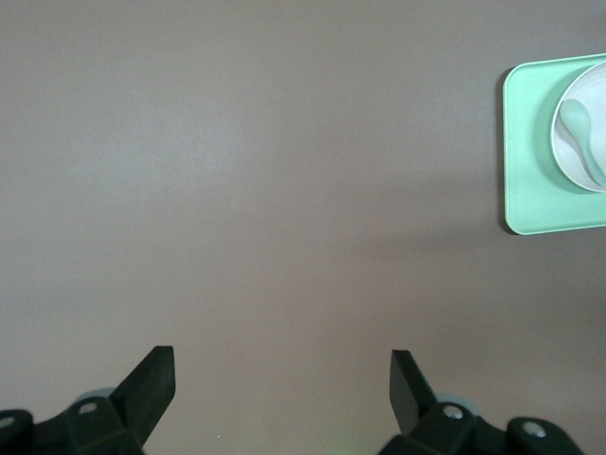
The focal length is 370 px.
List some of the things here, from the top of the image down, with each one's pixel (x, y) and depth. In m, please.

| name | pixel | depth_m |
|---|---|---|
| mint green spoon | [576, 118] | 0.560 |
| mint green tray | [539, 198] | 0.590 |

